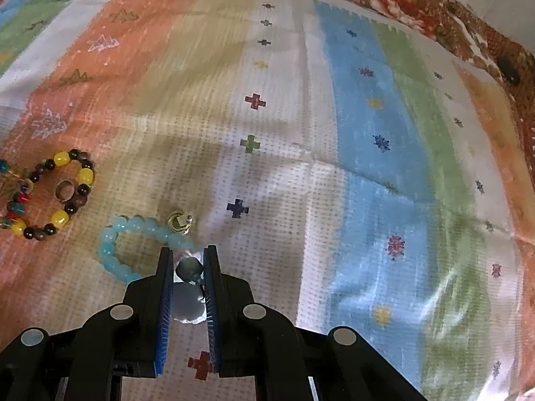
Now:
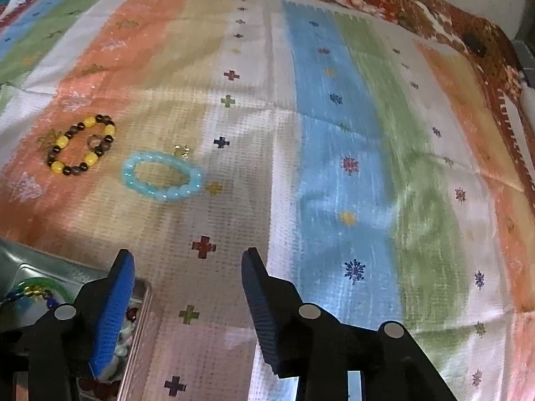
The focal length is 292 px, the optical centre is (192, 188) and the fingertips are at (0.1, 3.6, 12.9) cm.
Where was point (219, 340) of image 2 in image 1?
out of view
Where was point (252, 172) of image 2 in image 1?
[277, 260]
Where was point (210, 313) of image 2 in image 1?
out of view
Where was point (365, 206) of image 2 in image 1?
[404, 299]
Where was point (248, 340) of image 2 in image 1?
out of view
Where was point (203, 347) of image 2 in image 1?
out of view
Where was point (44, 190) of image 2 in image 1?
[1, 257]
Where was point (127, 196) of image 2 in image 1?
[105, 283]
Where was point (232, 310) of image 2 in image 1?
out of view
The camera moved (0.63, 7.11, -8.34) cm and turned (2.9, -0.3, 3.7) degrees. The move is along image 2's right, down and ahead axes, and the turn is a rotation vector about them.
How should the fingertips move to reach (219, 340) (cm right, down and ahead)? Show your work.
In image 1: out of view, so can't triangulate
Estimated depth ≈ 18.8 cm
Right of the camera ≈ 1.9 cm
Down from the camera ≈ 10.9 cm
From the fingertips = (right, down, depth) − fingertips = (1.9, 10.9, 18.8) − (0.1, 3.6, 12.9) = (1.8, 7.3, 5.9) cm
Would the fingertips close on that exact spot? no
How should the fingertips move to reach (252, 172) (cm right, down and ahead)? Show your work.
In image 1: (277, 260)
Lens distortion: small
With the camera's turn undone = (277, 260) rotated by (-2.9, 0.3, -3.7) degrees = (285, 270)
Parallax in y = 270 − 172 = 98 px
Pixels from centre = 270 − 188 = 82 px
Depth = (focal length × move down − pixels from centre × move ahead) ÷ parallax = (292 × 7.11 − 82 × (-8.34)) ÷ 98 = (2076.12 − (-683.88)) ÷ 98 = 2760 ÷ 98 = 28.2 cm
Right of the camera = (x − centre x) × depth ÷ focal length = (252 − 192) × 28.2 ÷ 292 = 5.8 cm
Down from the camera = (y − centre y) × depth ÷ focal length = (172 − 188) × 28.2 ÷ 292 = -1.5 cm
From the fingertips = (right, down, depth) − fingertips = (5.8, -1.5, 28.2) − (0.1, 3.6, 12.9) = (5.7, -5.1, 15.3) cm
Would the fingertips close on that exact spot? no
